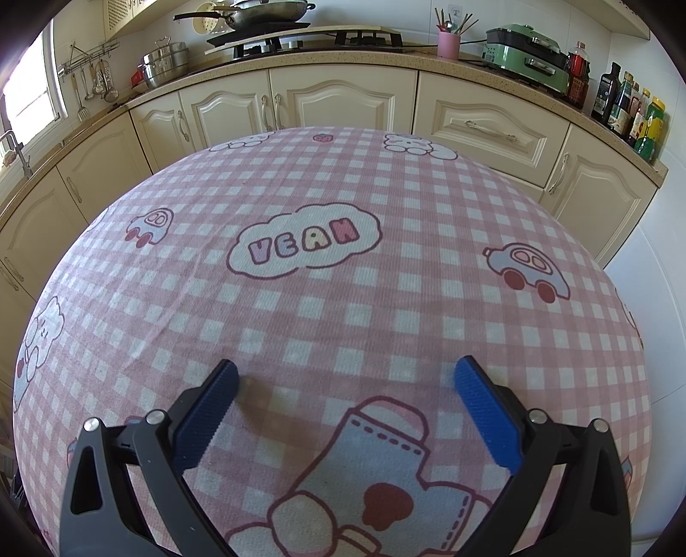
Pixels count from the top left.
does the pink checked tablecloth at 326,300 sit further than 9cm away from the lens yes
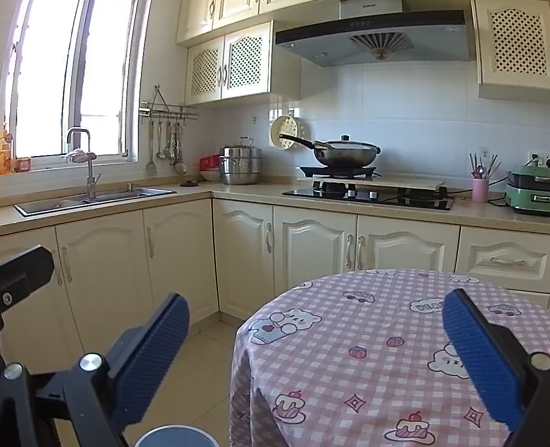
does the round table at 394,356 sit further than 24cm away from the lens yes
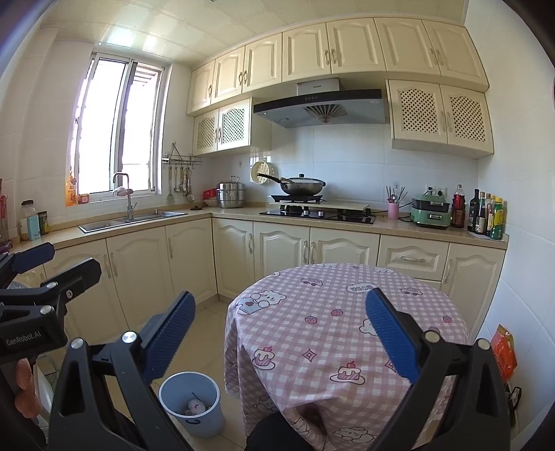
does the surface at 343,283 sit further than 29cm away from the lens yes
